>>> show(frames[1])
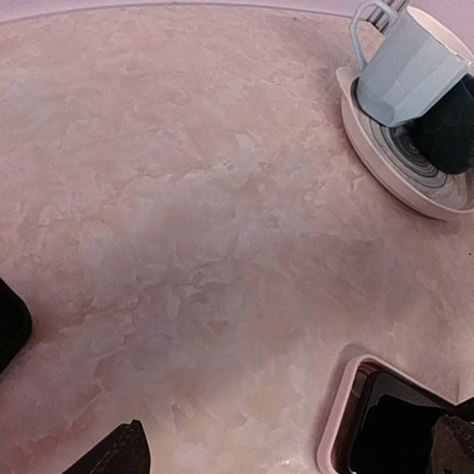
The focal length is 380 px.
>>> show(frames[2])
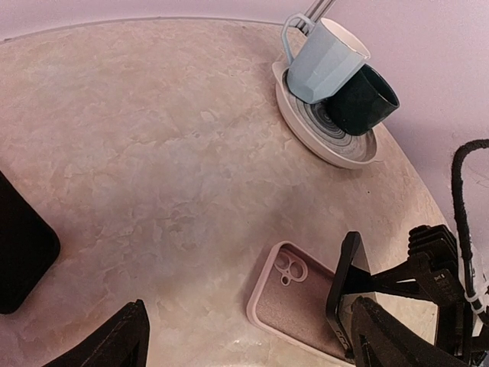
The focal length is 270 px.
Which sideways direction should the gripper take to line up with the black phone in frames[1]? right
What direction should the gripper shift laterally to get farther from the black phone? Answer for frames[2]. left
